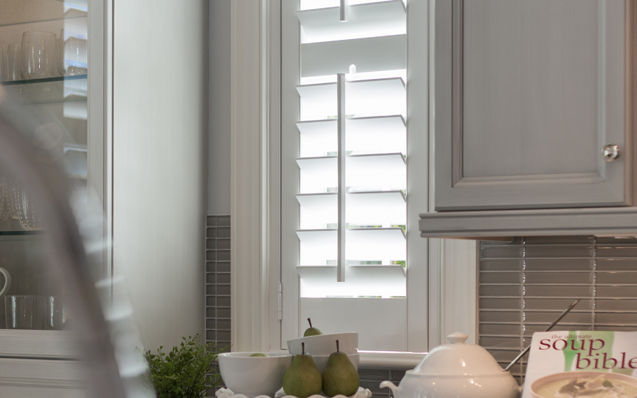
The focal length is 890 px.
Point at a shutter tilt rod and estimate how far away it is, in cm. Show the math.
Location: (341, 177)
Opposite edges: (341, 73), (341, 281)
Span in pixels = 281 − 73 = 208 px
Real span ≈ 48.9 cm
Distance from the camera = focal length × real span / span in pixels = 890 × 48.9 / 208 = 209.2 cm
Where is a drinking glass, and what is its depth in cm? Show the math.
Location: (38, 55)
Opposite edges: (36, 78), (40, 31)
Span in pixels = √((40 − 36)² + (78 − 31)²) = 47 px
Real span ≈ 10.5 cm
Distance from the camera = focal length × real span / span in pixels = 890 × 10.5 / 47 = 198.8 cm
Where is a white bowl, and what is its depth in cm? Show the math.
Location: (325, 343)
Opposite edges: (288, 346), (357, 341)
Span in pixels = √((357 − 288)² + (346 − 341)²) = 69 px
Real span ≈ 14.2 cm
Distance from the camera = focal length × real span / span in pixels = 890 × 14.2 / 69 = 183.2 cm
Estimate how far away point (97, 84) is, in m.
1.93
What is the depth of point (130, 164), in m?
1.99
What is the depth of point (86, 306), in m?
0.88
